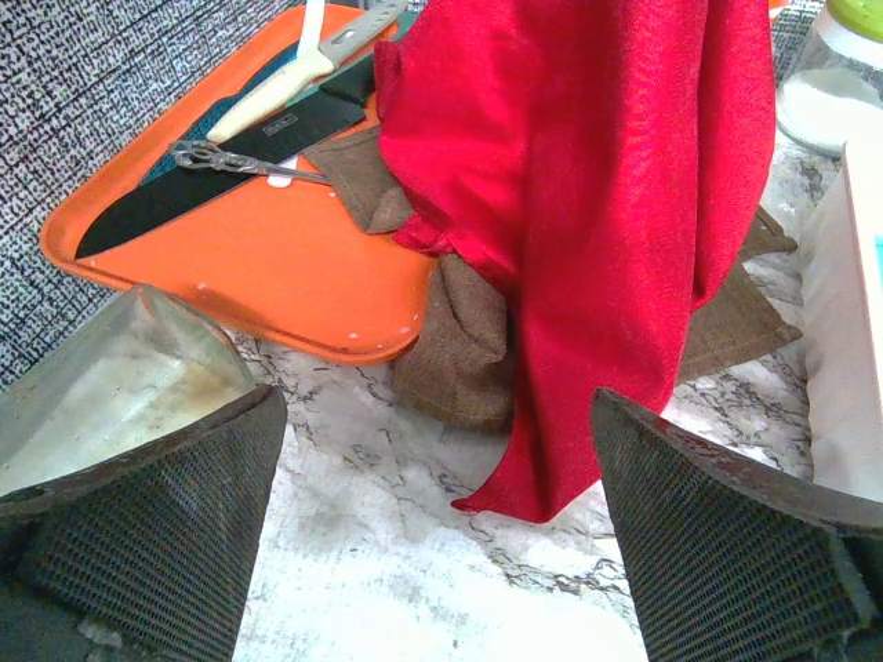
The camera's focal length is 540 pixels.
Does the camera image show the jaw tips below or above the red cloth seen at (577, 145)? below
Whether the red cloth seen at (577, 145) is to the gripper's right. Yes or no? yes
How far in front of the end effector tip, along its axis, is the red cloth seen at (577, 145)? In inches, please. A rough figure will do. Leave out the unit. 4
